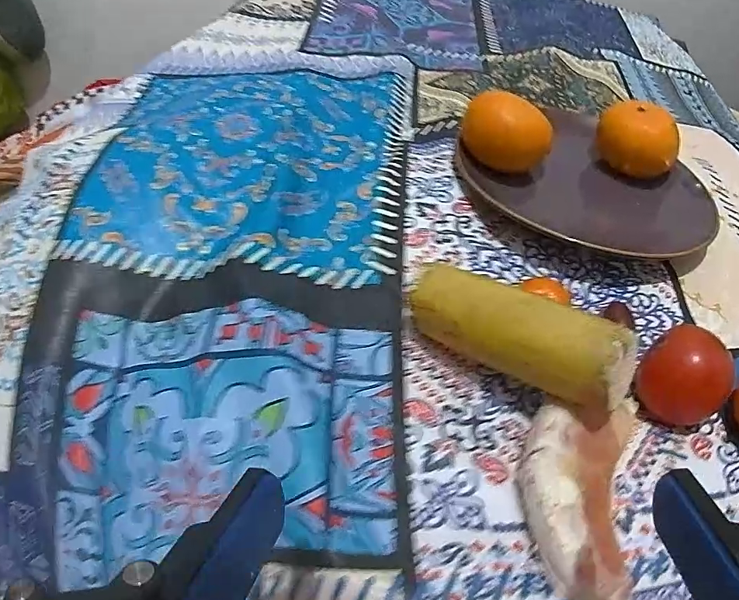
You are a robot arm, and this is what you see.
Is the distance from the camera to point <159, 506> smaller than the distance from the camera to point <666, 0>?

yes

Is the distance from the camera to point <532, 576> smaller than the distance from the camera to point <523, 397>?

yes

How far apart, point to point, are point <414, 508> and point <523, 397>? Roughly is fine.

about 7 centimetres

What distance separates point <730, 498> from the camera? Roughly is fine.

about 16 centimetres

